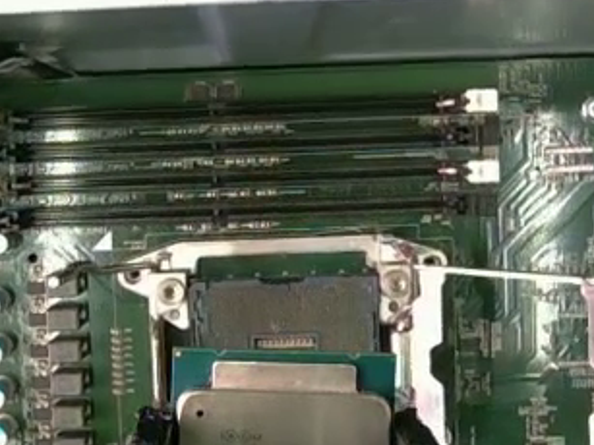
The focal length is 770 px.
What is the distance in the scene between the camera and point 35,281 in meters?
0.242

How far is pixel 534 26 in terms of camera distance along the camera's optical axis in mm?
194

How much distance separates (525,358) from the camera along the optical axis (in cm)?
25.2

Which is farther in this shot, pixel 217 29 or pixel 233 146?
pixel 233 146

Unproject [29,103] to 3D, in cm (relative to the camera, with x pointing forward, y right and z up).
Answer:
(23.6, -8.4, 3.8)

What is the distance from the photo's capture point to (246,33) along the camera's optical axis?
18.8cm

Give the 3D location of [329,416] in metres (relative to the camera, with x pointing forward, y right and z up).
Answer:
(0.152, 0.006, -0.038)

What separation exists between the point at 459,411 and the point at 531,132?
9.2 centimetres

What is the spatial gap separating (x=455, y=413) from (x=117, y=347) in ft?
0.362

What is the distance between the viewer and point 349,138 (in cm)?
24.1

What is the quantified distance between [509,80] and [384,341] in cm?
9.1

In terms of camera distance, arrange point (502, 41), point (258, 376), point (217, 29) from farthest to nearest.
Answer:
1. point (502, 41)
2. point (217, 29)
3. point (258, 376)

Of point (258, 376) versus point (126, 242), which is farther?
point (126, 242)

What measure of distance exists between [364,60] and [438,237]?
0.197 feet

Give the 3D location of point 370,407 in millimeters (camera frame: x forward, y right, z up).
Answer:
(151, 14, -36)

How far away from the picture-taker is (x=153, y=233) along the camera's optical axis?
0.795ft

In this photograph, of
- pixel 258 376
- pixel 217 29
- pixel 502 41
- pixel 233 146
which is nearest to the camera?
pixel 258 376

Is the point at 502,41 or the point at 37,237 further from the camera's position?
the point at 37,237

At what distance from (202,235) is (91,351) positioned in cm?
5.2

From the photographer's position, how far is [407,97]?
24.0 centimetres

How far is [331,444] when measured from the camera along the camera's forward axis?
0.497 ft

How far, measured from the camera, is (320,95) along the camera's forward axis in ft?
0.787

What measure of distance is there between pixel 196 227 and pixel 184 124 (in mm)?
33
